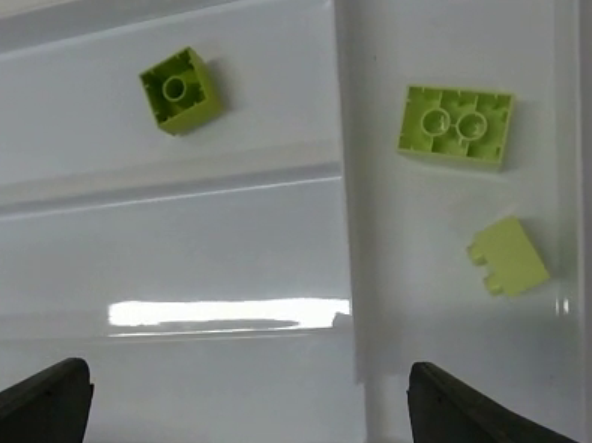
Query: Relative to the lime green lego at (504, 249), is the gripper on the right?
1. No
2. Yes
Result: 1.
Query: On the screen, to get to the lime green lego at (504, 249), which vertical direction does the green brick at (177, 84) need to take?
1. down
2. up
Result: 1.
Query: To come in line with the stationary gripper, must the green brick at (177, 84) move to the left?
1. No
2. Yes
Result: 1.
